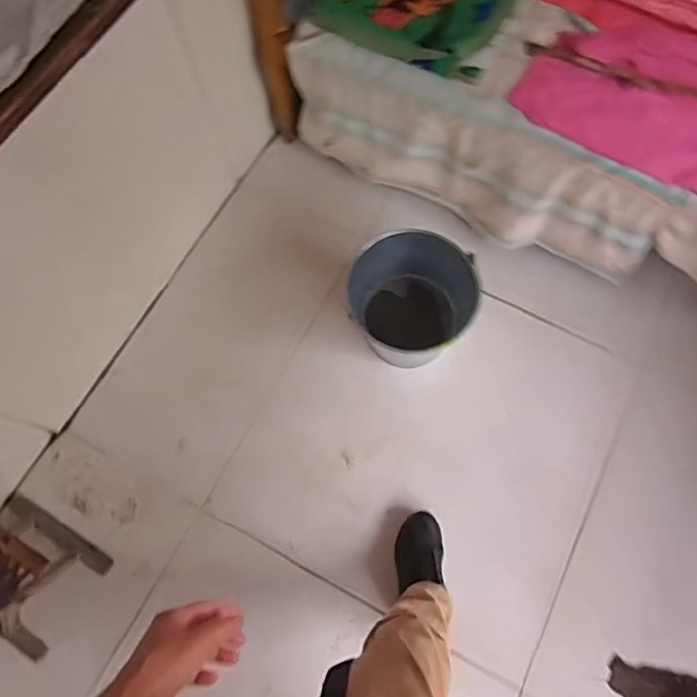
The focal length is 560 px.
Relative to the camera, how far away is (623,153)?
46.02 inches

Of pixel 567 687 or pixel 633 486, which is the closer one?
pixel 567 687

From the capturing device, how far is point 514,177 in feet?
4.051

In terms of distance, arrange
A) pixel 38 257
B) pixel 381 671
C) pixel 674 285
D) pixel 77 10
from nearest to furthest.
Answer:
pixel 381 671
pixel 77 10
pixel 38 257
pixel 674 285

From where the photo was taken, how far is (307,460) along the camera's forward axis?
4.392 ft

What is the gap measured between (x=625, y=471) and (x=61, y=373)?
1.360 m

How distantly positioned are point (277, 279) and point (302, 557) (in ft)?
2.269

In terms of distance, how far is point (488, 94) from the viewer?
3.929 feet

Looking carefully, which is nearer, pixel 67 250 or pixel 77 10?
pixel 77 10

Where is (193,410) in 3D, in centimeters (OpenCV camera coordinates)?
(-37.1, 15.0, 138.9)

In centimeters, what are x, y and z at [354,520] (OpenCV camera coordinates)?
(1.6, 39.0, 129.4)

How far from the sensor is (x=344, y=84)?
1.309 metres

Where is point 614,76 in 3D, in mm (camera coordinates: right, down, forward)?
(578, -590, 1171)

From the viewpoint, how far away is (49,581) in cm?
120.4

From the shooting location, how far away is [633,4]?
3.923ft

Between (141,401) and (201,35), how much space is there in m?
0.833

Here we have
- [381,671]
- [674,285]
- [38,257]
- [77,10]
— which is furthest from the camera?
[674,285]

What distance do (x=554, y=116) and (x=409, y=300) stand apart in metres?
0.516

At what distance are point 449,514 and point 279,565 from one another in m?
0.400

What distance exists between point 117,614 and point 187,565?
0.158m

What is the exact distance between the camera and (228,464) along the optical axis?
1349 mm

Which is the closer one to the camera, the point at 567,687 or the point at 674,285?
the point at 567,687

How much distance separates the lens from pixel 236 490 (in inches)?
52.39
